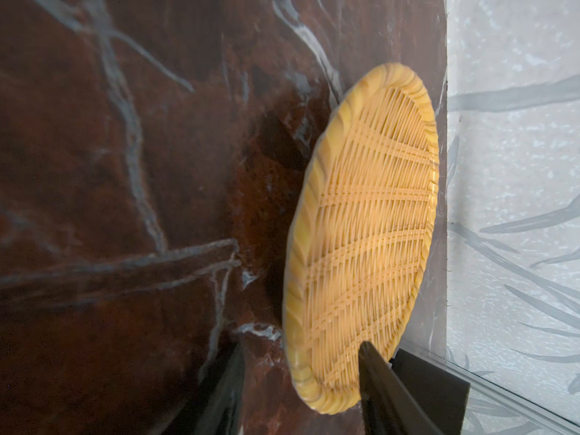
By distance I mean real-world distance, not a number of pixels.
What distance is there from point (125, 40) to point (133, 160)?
0.084 feet

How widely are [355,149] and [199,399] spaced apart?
0.339 ft

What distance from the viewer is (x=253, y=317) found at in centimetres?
10.3

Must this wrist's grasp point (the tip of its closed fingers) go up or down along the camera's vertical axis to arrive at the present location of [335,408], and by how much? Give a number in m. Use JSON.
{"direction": "down", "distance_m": 0.039}

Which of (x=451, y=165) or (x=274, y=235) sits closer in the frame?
(x=274, y=235)

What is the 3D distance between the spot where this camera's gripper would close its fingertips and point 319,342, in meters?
0.020

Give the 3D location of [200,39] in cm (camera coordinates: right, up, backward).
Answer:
(-2.5, 4.7, -7.0)

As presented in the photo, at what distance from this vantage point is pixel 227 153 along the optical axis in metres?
0.082

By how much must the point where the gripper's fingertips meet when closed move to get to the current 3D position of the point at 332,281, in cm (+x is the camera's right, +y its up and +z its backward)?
(1.7, 2.0, -2.7)

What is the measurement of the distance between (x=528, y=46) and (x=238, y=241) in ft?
1.073

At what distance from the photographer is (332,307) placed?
12.6 centimetres

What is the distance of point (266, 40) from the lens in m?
0.085

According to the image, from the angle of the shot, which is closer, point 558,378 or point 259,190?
point 259,190

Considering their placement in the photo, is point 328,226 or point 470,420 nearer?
point 328,226

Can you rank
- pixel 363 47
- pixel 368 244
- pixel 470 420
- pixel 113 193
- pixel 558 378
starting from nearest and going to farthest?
pixel 113 193, pixel 363 47, pixel 368 244, pixel 558 378, pixel 470 420

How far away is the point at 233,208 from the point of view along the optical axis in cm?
8.7

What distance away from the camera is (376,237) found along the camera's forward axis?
16.1 cm

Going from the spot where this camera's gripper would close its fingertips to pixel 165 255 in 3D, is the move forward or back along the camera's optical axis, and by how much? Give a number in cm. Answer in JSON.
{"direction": "back", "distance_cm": 2.2}

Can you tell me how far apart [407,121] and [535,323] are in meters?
0.563

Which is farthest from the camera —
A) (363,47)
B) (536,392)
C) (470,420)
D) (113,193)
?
(470,420)

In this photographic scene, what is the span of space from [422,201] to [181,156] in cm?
18.2

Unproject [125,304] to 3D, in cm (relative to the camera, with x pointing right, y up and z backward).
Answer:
(-4.4, -2.2, -6.8)

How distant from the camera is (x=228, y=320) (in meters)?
0.094

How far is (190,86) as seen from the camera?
0.230 ft

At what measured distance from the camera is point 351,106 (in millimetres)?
87

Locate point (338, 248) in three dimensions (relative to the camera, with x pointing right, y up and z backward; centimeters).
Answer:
(2.5, -1.5, -12.4)
